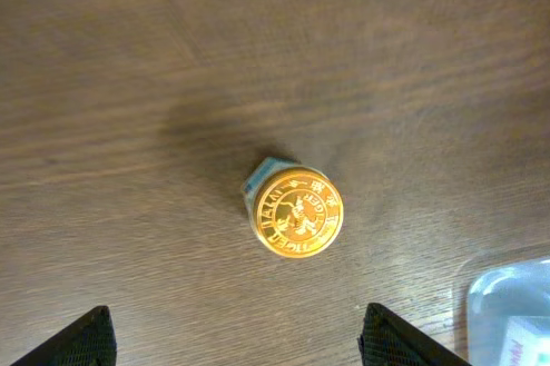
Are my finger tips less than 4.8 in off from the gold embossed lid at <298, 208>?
yes
